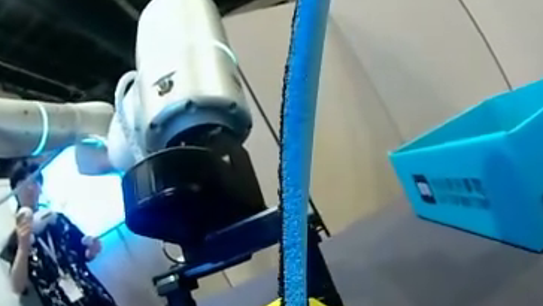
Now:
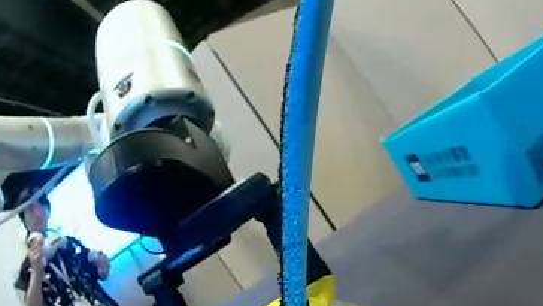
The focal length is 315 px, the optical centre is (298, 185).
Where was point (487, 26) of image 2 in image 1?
[499, 42]
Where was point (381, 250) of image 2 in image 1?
[379, 267]
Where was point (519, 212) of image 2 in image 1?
[527, 254]
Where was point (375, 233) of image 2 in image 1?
[373, 247]
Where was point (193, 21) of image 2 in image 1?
hidden
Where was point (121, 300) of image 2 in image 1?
[106, 281]
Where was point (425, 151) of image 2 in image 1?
[435, 175]
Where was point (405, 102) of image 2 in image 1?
[408, 108]
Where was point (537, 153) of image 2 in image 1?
out of view
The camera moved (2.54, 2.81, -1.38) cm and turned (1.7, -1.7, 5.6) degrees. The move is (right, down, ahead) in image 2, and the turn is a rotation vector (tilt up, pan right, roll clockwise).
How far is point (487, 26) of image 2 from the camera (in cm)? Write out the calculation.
In image 1: (499, 42)
Lens distortion: too large to triangulate
Depth by eye ≈ 149.8 cm
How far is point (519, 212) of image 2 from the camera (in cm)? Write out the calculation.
In image 1: (527, 254)
Lens distortion: too large to triangulate
Depth by eye ≈ 29.1 cm
